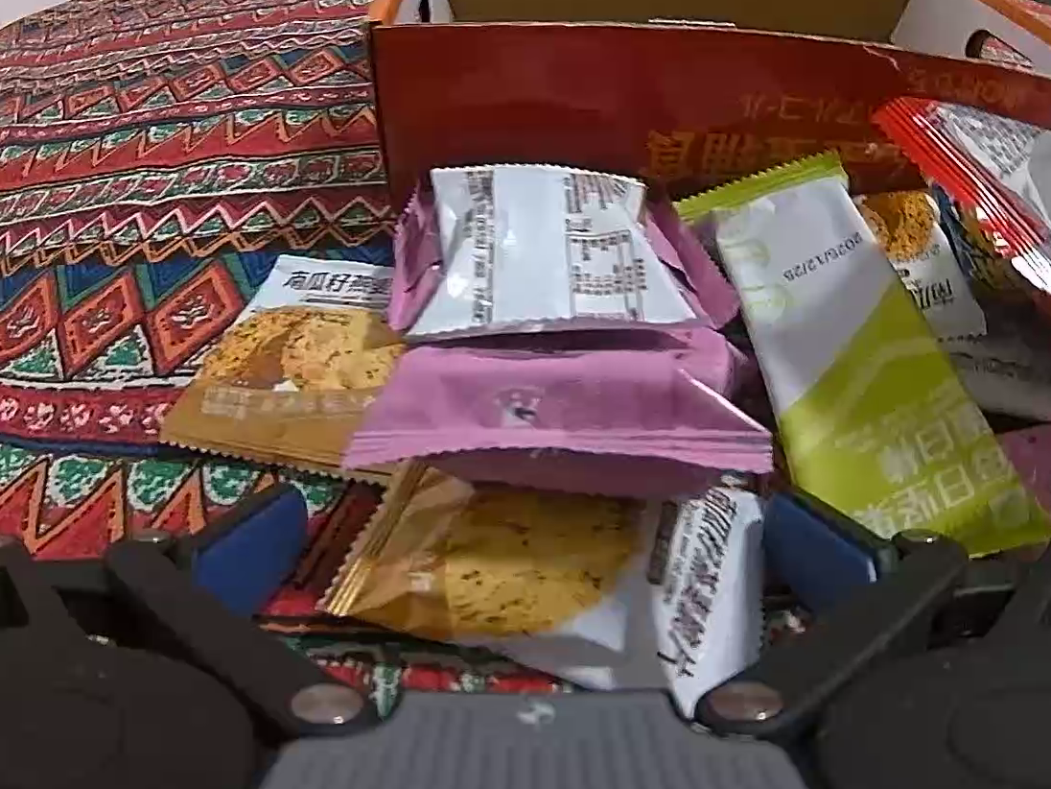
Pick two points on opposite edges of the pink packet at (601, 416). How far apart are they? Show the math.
True span ≈ 6.9 cm
Edge pixels: (359, 426), (740, 411)
Span in pixels = √((740 - 359)² + (426 - 411)²) = 381 px
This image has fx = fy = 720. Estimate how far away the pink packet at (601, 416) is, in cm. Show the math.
Depth = focal length × true span / span in pixels = 720 × 6.9 / 381 = 13.0 cm
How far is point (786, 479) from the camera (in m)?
0.146
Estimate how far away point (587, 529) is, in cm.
13.0
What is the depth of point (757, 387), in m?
0.168
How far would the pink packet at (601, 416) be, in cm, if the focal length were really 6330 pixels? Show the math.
Depth = focal length × true span / span in pixels = 6330 × 6.9 / 381 = 114.6 cm
